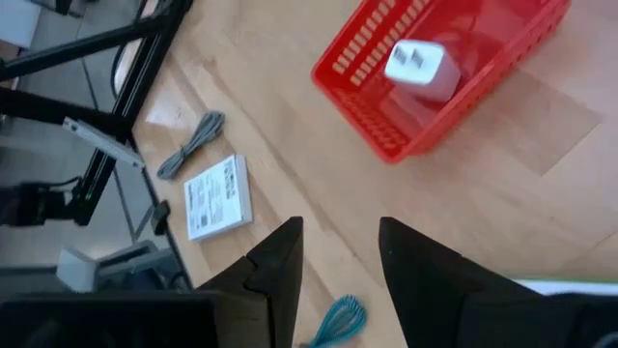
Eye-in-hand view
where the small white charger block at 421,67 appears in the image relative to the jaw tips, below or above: above
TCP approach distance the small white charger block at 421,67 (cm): 13.0
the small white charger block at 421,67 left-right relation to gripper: right
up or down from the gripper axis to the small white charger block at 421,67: up
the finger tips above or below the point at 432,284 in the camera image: above
